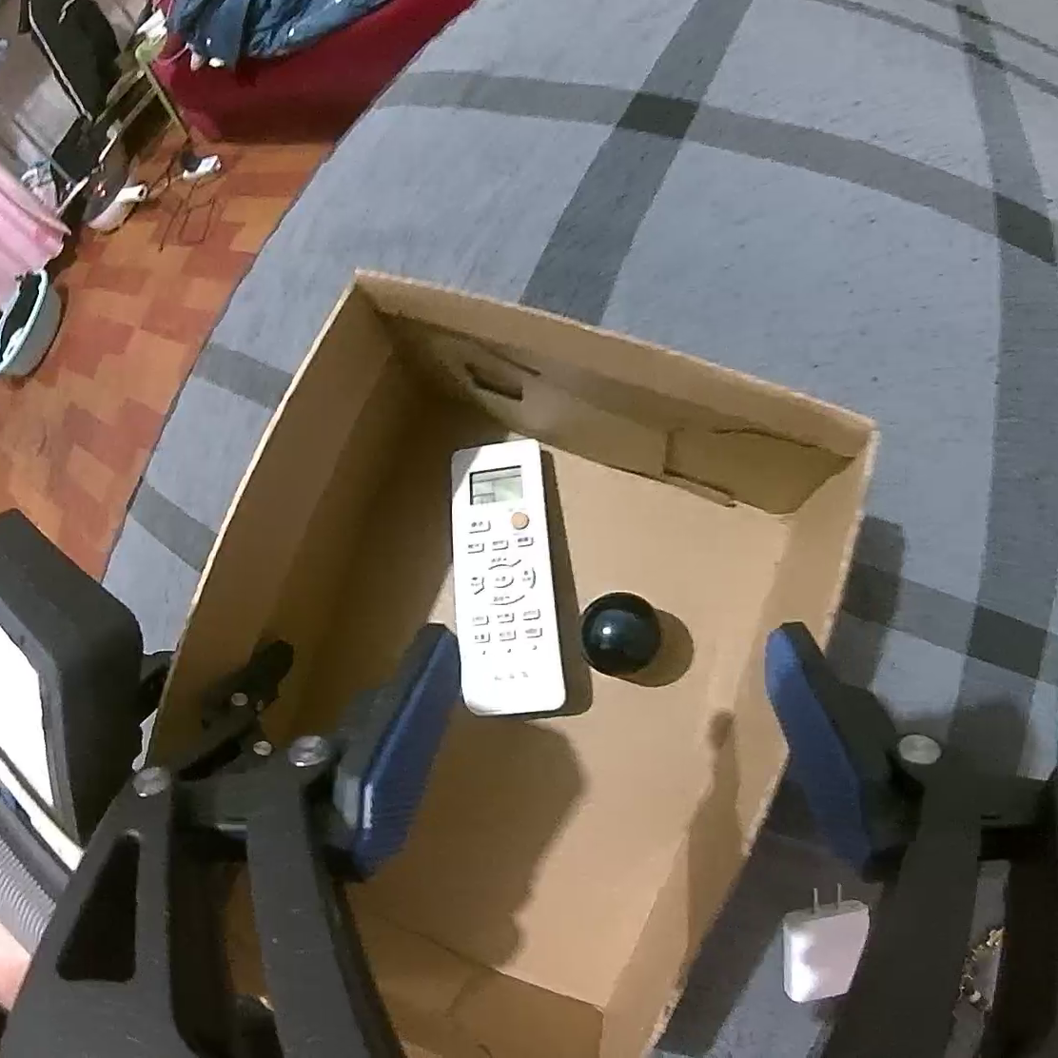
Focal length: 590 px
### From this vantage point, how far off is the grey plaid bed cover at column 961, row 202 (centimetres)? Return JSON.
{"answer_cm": 34.6}

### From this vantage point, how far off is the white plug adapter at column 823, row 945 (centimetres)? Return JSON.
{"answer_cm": 20.6}

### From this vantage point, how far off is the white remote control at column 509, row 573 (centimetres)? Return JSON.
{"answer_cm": 26.9}

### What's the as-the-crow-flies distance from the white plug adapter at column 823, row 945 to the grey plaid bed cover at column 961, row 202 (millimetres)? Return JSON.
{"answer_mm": 482}

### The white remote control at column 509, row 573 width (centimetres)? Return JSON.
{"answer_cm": 4.7}

